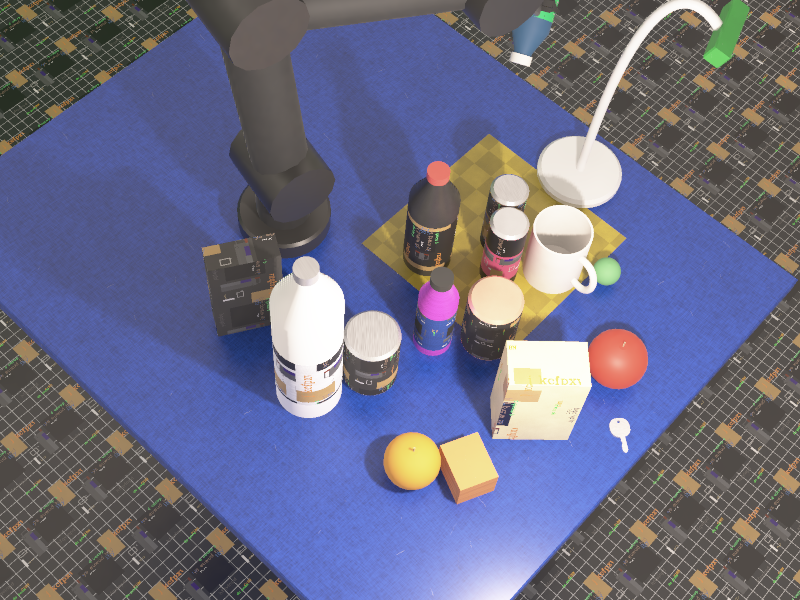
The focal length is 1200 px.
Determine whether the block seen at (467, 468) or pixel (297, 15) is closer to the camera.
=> Pixel (297, 15).
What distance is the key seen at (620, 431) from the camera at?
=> 160 cm.
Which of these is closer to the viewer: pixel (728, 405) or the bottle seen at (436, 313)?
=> The bottle seen at (436, 313).
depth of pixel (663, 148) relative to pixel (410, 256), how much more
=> 133 cm.
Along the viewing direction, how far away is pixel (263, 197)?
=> 159 cm.
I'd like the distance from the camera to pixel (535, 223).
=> 164 cm.
